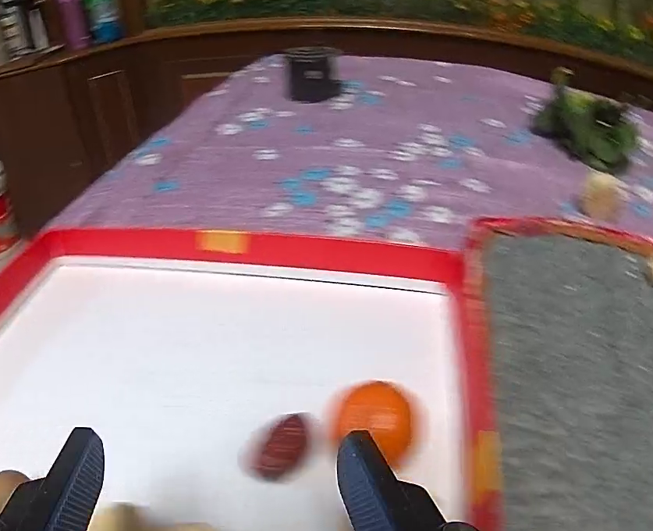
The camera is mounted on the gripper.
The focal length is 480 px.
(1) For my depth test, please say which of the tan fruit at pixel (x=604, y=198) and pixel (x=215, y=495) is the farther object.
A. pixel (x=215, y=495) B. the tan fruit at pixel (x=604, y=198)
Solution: B
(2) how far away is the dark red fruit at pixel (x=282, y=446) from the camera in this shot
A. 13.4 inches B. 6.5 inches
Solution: B
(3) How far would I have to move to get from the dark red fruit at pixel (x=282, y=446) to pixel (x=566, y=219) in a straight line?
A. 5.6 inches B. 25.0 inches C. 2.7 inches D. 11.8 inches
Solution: D
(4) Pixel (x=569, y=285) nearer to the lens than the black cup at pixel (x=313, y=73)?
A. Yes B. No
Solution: A
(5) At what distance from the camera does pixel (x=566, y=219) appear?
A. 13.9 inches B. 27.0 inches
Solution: A
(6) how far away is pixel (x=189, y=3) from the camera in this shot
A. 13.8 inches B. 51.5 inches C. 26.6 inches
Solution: B
